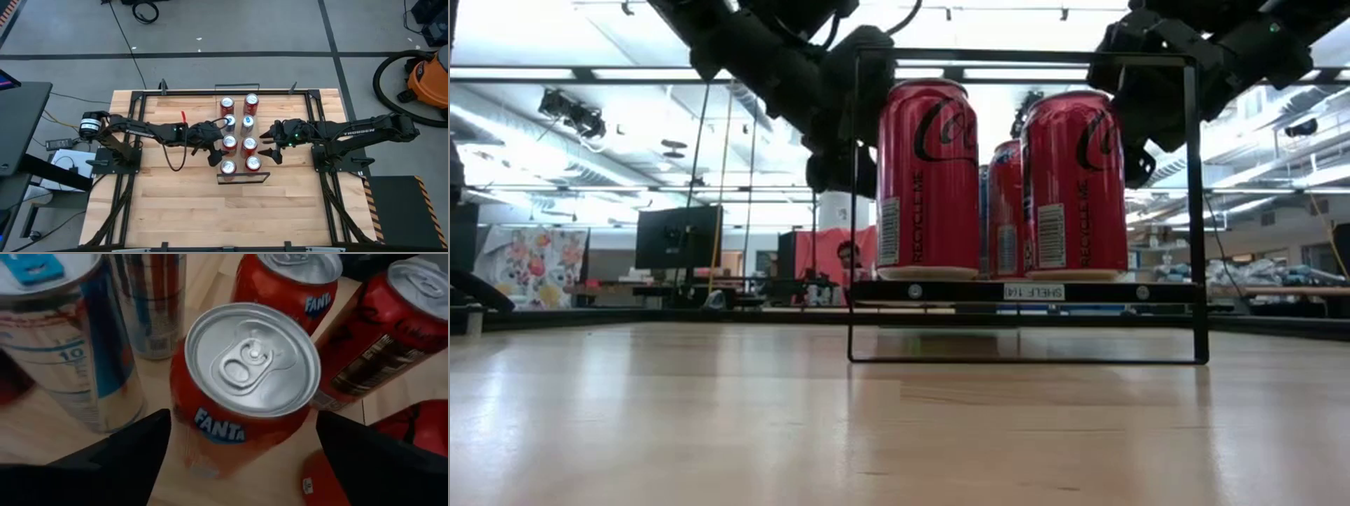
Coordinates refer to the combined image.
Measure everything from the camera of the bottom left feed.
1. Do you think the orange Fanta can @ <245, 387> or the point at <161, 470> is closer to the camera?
The orange Fanta can @ <245, 387>.
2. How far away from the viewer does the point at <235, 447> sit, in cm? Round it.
Roughly 9 centimeters.
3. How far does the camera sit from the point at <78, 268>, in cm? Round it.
Roughly 8 centimeters.
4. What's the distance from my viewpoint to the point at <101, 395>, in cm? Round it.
Roughly 12 centimeters.
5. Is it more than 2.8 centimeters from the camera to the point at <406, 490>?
Yes.
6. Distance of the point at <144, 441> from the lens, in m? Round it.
Roughly 0.08 meters.
